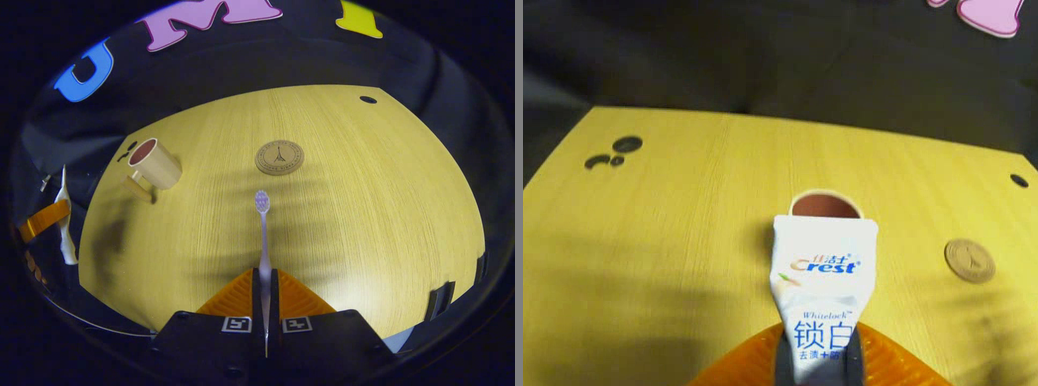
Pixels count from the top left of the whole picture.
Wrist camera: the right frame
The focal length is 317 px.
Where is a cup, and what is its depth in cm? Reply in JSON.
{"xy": [825, 202], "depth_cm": 33.1}
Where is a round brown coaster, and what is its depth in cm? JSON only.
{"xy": [970, 260], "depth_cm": 42.4}
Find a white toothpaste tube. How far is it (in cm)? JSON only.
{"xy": [822, 282], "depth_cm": 12.7}
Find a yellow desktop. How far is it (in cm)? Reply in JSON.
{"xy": [636, 272], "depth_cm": 29.3}
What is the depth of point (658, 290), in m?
0.286
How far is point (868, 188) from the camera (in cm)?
50.4
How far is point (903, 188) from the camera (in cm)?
52.6
